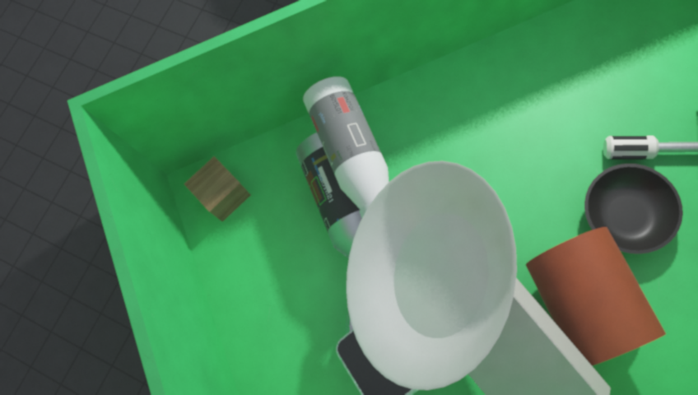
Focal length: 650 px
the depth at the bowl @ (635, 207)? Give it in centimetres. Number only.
58.4
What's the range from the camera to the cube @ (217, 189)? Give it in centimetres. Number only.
60.4
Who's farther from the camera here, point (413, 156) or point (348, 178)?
point (413, 156)
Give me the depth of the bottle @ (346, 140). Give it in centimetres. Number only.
53.7
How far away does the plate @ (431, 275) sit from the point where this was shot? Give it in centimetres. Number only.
48.2
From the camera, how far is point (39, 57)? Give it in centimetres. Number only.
72.2
